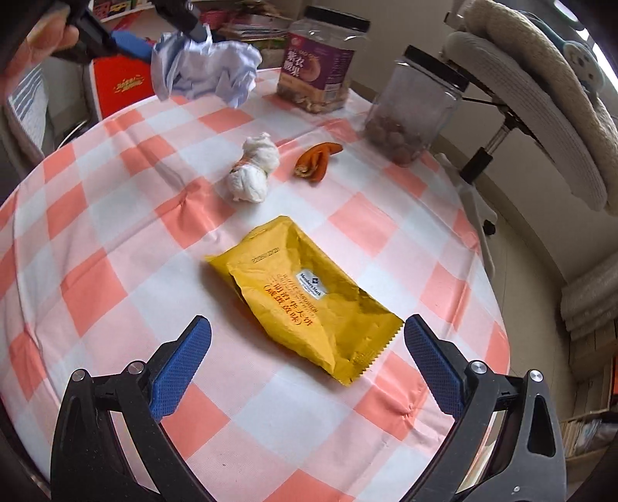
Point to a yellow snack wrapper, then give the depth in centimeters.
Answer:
[305, 290], 16.6 centimeters

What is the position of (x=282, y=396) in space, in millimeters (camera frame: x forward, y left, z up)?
(131, 17, -92)

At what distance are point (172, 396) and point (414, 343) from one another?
10.2cm

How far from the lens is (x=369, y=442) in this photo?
12.3 centimetres

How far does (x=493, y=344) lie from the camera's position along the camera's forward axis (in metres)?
0.190

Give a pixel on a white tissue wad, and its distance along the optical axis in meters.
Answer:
[253,168], 0.180 meters

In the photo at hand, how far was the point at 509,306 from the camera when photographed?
0.603 metres

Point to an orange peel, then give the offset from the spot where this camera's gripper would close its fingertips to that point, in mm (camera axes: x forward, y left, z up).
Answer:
[317,160], offset (96, -7, 128)

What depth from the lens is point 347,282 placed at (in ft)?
0.548

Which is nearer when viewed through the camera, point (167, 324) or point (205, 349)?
point (205, 349)

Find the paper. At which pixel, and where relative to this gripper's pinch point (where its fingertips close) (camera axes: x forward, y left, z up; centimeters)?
[205,73], offset (-0.8, 7.4, 16.3)

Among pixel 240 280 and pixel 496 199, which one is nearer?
pixel 240 280

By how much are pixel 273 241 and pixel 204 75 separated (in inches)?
5.44

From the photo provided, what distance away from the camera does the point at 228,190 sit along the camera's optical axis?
19.8 cm

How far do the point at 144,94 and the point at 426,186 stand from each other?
0.972m

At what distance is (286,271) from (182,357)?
0.102m

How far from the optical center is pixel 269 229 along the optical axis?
0.586ft

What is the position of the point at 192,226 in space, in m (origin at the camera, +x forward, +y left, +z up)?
(0.174, 0.093, 0.021)

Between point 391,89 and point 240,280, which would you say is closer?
point 240,280

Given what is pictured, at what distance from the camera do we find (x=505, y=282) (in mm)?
653

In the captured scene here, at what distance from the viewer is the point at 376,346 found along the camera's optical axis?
5.61 inches
